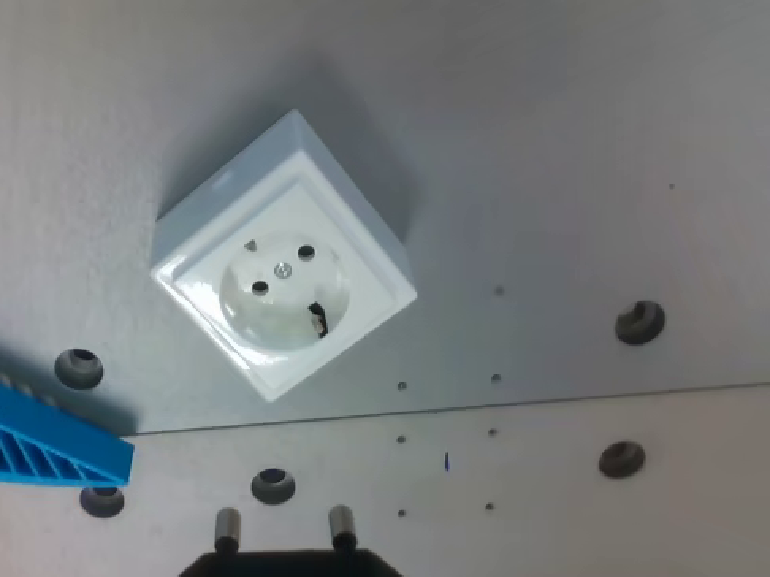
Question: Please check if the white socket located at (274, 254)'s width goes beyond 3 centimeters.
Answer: yes

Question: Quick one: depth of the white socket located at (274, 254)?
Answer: 30.6 centimeters from the camera.

